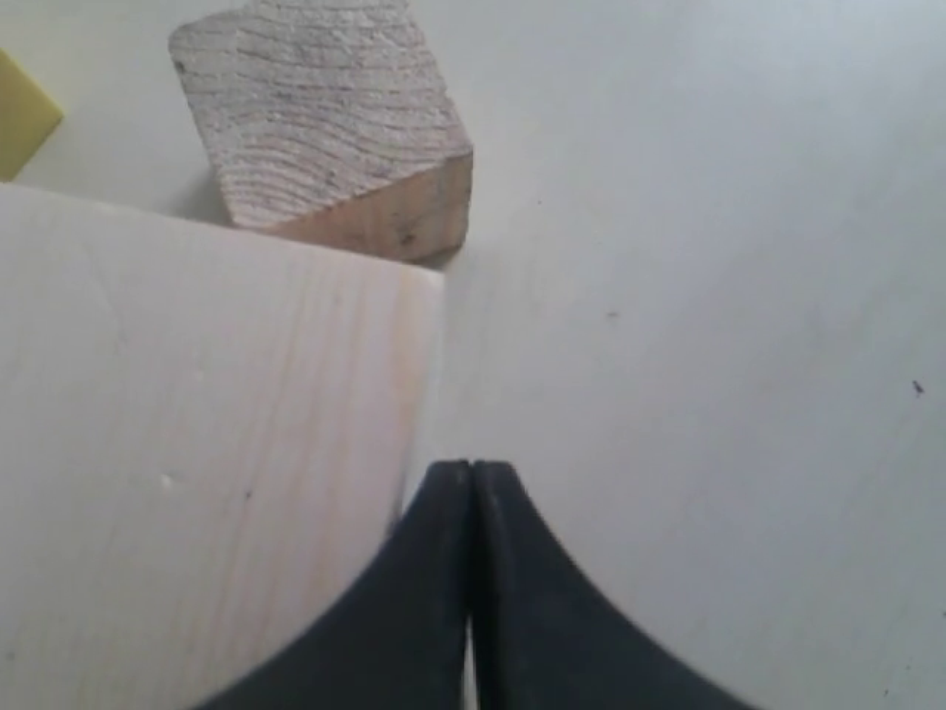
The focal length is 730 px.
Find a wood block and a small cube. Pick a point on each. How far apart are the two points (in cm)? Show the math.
Wood block: at (327, 119), depth ≈ 14.3 cm
Small cube: at (31, 117), depth ≈ 18.7 cm
Difference across the image ≈ 8.4 cm
Depth difference = 18.7 − 14.3 = 4.4 cm
Total distance = √(difference across the image² + depth difference²) = √(8.4² + 4.4²) = 9.5 cm
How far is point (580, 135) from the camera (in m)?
0.199
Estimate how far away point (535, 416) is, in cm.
17.9
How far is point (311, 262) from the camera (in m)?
0.111
